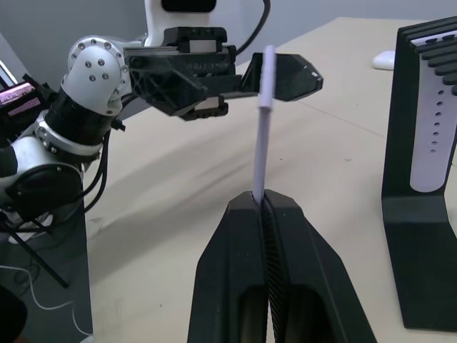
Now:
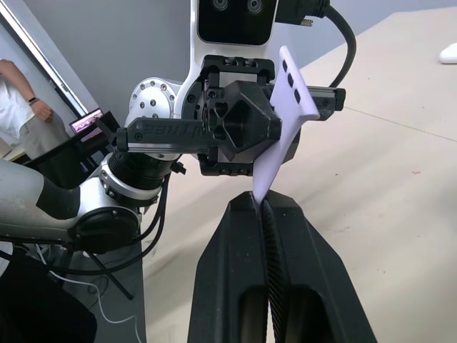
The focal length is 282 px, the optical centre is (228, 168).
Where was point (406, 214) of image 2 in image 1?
[337, 194]
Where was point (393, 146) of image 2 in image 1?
[330, 137]
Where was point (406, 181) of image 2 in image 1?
[339, 167]
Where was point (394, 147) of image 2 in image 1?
[331, 137]
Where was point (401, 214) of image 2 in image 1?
[333, 194]
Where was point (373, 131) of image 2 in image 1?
[315, 122]
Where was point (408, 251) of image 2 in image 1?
[337, 225]
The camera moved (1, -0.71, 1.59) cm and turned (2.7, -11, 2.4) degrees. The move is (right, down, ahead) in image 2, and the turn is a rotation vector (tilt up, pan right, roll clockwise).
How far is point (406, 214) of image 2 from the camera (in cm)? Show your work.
Same point in image 1: (337, 194)
Lens distortion: small
Without the rotation = (337, 194) rotated by (-2.7, 11, -2.4) degrees = (407, 205)
Disparity in y = 205 - 214 = -9 px, too small to triangulate
Depth ≈ 26.6 cm
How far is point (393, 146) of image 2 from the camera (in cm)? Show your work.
Same point in image 1: (330, 137)
Lens distortion: small
Without the rotation = (330, 137) rotated by (-2.7, 11, -2.4) degrees = (395, 142)
Disparity in y = 142 - 146 = -4 px, too small to triangulate
Depth ≈ 35.2 cm
